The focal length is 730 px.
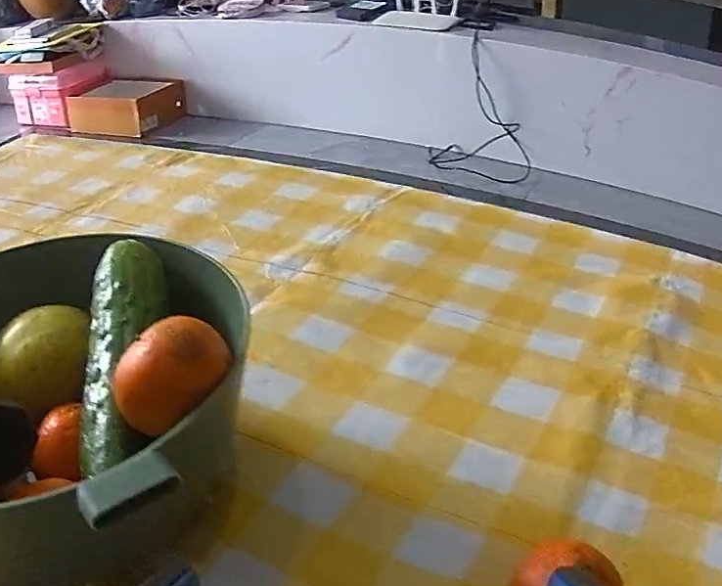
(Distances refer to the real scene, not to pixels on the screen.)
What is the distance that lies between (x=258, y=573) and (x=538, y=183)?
1.509 metres

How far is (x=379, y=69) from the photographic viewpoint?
1801mm

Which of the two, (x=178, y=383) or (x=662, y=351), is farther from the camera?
(x=662, y=351)

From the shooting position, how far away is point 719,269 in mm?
506

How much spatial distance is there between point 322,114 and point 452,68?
39.2 cm

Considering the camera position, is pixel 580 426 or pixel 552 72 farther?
pixel 552 72

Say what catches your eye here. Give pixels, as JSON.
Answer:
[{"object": "loose orange", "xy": [533, 577]}]

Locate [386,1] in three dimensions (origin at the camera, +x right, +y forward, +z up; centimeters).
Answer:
(6.7, 191.5, 80.8)

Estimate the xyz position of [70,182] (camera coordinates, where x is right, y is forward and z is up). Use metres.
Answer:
(-0.271, 0.651, 0.110)

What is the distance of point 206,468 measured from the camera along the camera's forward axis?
0.271 m

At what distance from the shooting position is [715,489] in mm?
318

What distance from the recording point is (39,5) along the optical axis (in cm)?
217.2

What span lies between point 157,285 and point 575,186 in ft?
4.822

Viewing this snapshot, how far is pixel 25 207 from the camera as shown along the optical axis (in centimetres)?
61.0

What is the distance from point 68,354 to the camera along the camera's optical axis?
327mm

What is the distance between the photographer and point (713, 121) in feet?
4.867

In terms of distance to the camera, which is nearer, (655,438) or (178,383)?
(178,383)

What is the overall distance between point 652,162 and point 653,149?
1.31 inches
